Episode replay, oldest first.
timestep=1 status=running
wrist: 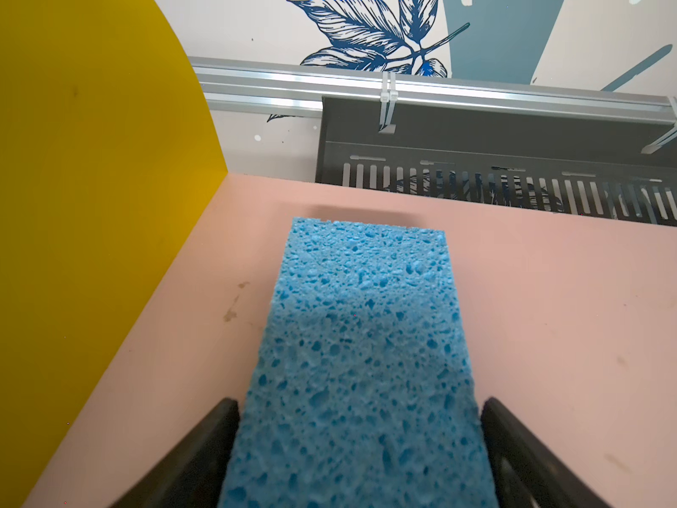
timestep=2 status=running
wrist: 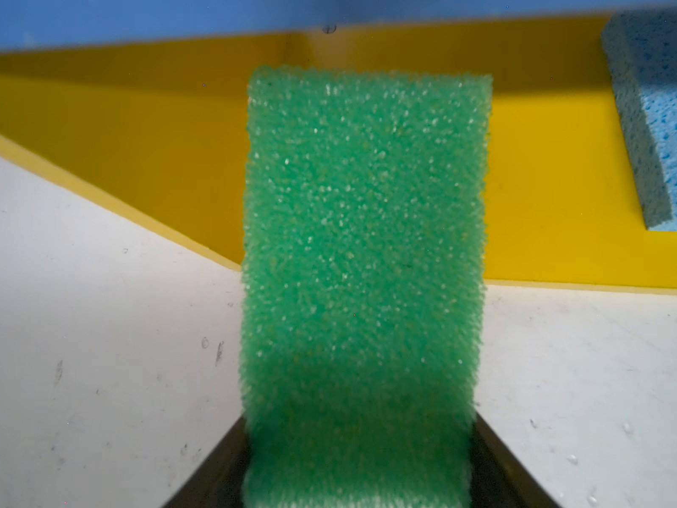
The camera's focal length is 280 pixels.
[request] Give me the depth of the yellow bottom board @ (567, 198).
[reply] 5.4 inches.
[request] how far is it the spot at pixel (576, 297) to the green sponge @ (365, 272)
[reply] 5.3 inches.
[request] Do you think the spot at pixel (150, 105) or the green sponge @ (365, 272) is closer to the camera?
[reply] The green sponge @ (365, 272).
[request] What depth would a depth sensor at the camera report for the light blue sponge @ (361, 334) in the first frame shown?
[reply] 4.0 inches.
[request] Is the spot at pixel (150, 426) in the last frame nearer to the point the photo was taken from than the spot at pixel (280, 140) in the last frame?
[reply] No.
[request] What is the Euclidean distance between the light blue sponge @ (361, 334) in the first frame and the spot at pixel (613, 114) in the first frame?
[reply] 12.7 inches.
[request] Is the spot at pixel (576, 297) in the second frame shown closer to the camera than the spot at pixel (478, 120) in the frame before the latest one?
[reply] Yes.
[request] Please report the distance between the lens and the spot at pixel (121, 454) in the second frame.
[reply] 6.2 inches.
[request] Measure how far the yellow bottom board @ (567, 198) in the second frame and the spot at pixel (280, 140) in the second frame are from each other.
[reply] 5.9 inches.
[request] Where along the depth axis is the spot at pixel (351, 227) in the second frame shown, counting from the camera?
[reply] 2.6 inches.
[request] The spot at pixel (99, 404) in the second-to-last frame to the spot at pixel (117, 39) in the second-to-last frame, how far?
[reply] 4.7 inches.
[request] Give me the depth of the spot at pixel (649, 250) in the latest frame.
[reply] 4.9 inches.
